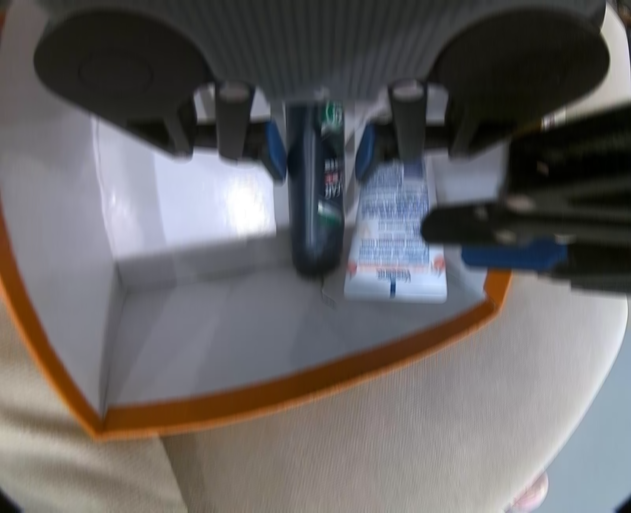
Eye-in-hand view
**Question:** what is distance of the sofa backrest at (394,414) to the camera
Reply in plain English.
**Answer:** Approximately 9.0 inches.

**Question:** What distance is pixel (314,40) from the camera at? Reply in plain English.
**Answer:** Estimated at 1.7 inches.

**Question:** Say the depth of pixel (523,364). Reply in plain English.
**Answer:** Approximately 10.4 inches.

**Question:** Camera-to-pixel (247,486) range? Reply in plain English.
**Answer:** Depth: 6.7 inches.

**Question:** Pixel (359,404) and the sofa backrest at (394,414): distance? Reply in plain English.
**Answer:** About 1.4 inches apart.

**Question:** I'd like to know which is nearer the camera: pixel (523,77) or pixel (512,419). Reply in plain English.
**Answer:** Pixel (523,77), it seems.

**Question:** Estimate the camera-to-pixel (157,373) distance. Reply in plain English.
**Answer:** It's roughly 5.3 inches from the lens.

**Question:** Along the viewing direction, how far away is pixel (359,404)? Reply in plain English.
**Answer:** About 9.3 inches.

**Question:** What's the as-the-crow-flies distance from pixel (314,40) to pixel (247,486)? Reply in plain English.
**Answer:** My estimate is 10.5 inches.

